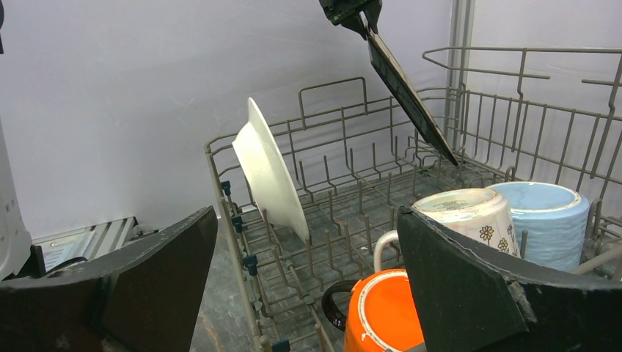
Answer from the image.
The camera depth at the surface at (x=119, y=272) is 7.5 cm.
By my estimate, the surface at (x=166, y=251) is 9.6 cm from the camera.
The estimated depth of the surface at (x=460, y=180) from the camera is 59.1 cm.
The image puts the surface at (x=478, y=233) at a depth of 25.1 cm.
